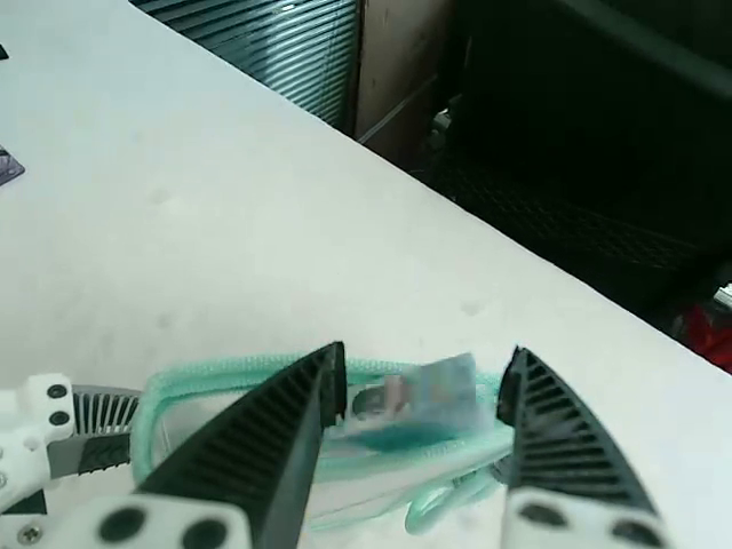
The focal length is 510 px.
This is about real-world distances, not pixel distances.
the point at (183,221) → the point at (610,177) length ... 0.481 meters
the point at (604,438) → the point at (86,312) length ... 0.367 meters
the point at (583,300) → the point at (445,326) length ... 0.139 meters
